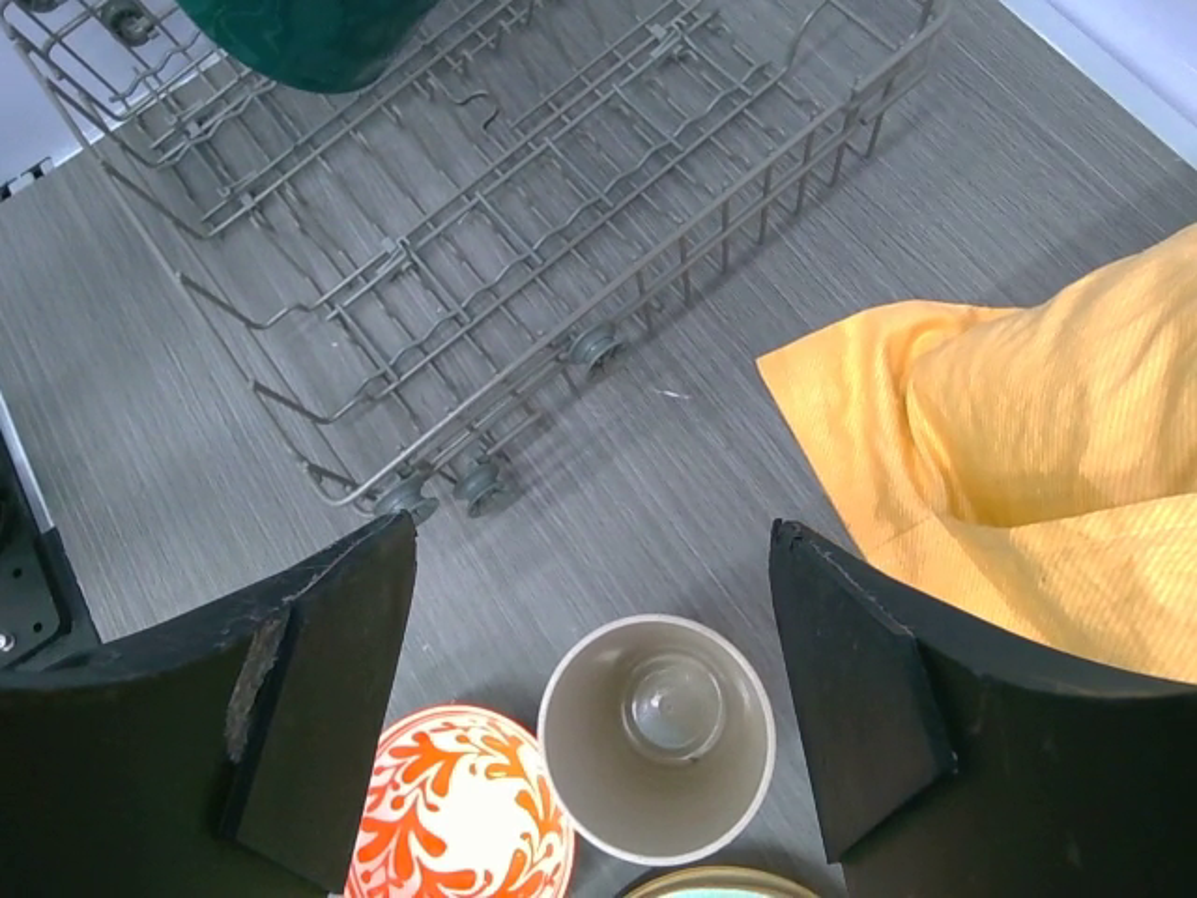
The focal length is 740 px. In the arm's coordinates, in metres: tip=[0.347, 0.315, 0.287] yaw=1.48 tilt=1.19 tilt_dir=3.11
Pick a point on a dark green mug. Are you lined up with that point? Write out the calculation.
Dark green mug: at (313, 45)
Spot straight below the gripper: (639, 606)
Gap right in the picture ≈ -0.092 m
Gap up in the picture ≈ 0.159 m
Picture right, in the arm's axes = (cos(yaw), sin(yaw)) = (cos(1.48), sin(1.48)) = (0.091, 0.996)
Picture up, in the arm's axes = (-sin(yaw), cos(yaw)) = (-0.996, 0.091)
Move = gap right · picture right + gap up · picture up = -0.092 · (0.091, 0.996) + 0.159 · (-0.996, 0.091) = (-0.167, -0.077) m
Target = tip + move = (0.347, 0.315) + (-0.167, -0.077) = (0.180, 0.238) m
Distance to move = √((-0.167)² + (-0.077)²) = 0.184 m
Lined up (within 0.02 m)? 0.184 ≥ 0.02, so no
